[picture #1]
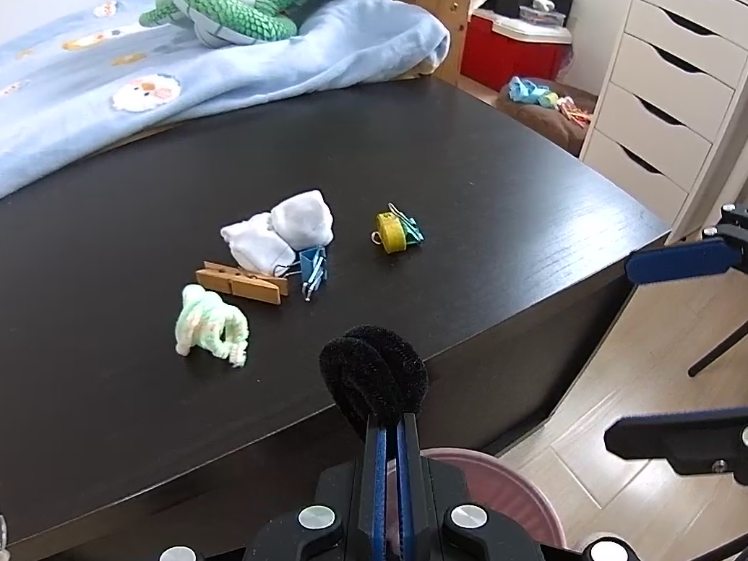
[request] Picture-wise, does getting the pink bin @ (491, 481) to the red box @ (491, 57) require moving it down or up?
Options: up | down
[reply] up
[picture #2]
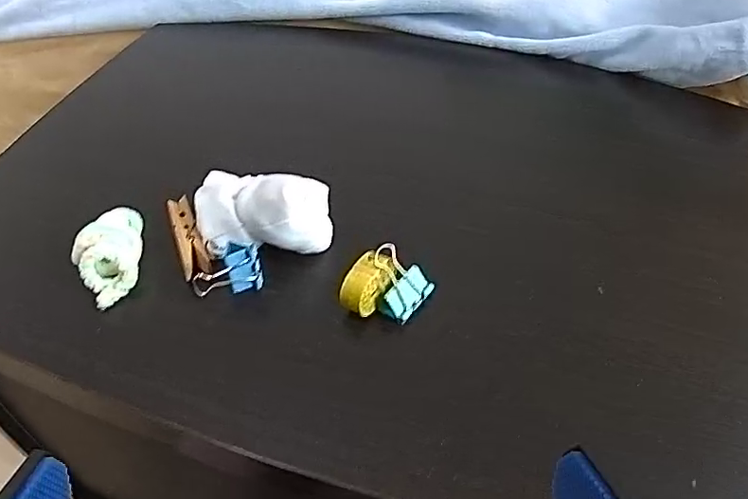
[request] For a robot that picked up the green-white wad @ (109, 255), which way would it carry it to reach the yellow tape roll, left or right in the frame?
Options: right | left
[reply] right
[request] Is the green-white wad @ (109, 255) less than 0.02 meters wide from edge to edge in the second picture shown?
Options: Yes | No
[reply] No
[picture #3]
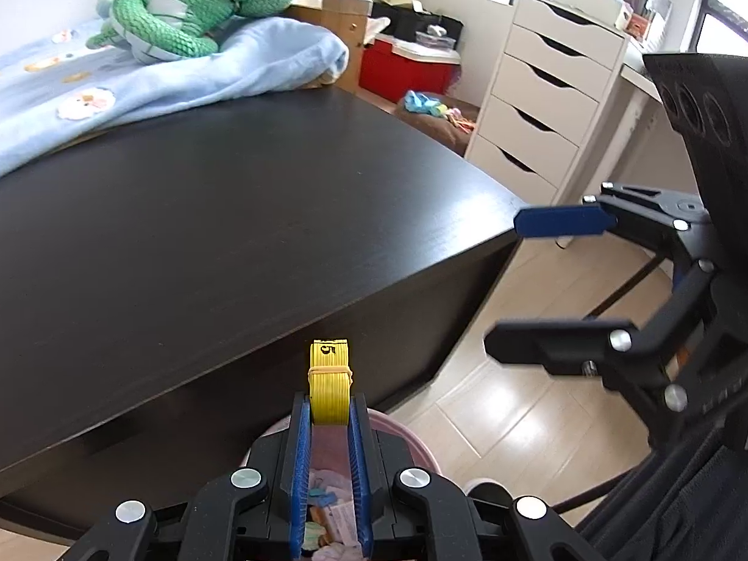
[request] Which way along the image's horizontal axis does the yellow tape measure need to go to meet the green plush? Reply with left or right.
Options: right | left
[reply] left
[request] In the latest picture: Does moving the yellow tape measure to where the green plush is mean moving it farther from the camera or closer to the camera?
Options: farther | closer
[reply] farther
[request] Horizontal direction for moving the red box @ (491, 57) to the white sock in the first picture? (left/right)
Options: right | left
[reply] left
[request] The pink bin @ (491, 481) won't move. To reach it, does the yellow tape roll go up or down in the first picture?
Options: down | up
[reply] down
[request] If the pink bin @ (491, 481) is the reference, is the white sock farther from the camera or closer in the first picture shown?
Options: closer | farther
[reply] closer
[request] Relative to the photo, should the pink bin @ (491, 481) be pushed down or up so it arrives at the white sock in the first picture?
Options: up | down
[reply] up
